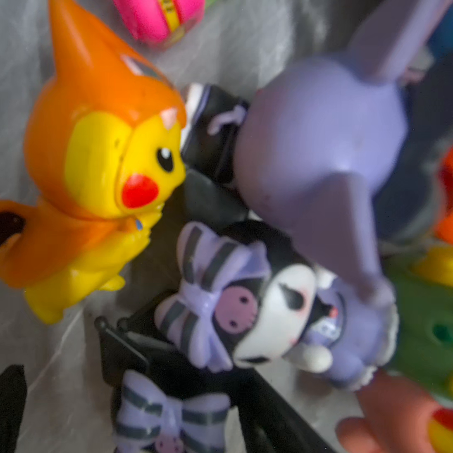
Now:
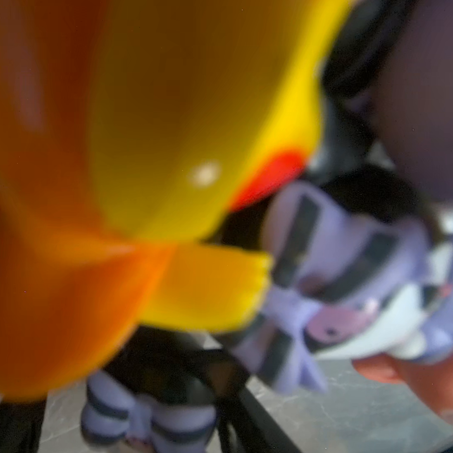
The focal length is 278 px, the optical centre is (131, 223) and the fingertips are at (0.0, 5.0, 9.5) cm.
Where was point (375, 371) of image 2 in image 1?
[357, 442]
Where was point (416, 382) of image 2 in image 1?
[388, 443]
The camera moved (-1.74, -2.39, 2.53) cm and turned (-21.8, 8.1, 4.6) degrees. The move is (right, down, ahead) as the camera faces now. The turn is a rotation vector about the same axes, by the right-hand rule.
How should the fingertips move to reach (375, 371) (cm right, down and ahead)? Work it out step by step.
Match in image 1: (357, 442)
Lens distortion: small
Corrected for the turn = (357, 442) rotated by (21.8, -8.1, -4.6) degrees = (277, 282)
Disparity in x = 277 - 375 = -98 px
Pixels from centre = 277 - 131 = 146 px
Depth = (focal length * move right - pixels from centre * move ahead) / disparity = (278 * (-1.74) - 146 * 2.53) / (-98) = (-483.72 - 369.38) / (-98) = -853.1 / (-98) = 8.7 cm
Right of the camera ~ 7.7 cm
Down from the camera ~ 4.4 cm
From the fingertips = (right, down, depth) - fingertips = (7.7, 4.4, 8.7) - (0.0, 5.0, 9.5) = (7.7, -0.6, -0.8) cm
Between the fingers? no
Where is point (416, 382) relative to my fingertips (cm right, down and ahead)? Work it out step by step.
Match in image 1: (388, 443)
Lens distortion: small
Corrected for the turn = (388, 443) rotated by (21.8, -8.1, -4.6) degrees = (299, 280)
Disparity in x = 299 - 416 = -117 px
Pixels from centre = 299 - 131 = 168 px
Depth = (focal length * move right - pixels from centre * move ahead) / disparity = (278 * (-1.74) - 168 * 2.53) / (-117) = (-483.72 - 425.04) / (-117) = -908.76 / (-117) = 7.8 cm
Right of the camera ~ 8.0 cm
Down from the camera ~ 4.2 cm
From the fingertips = (right, down, depth) - fingertips = (8.0, 4.2, 7.8) - (0.0, 5.0, 9.5) = (8.0, -0.8, -1.7) cm
Between the fingers? no
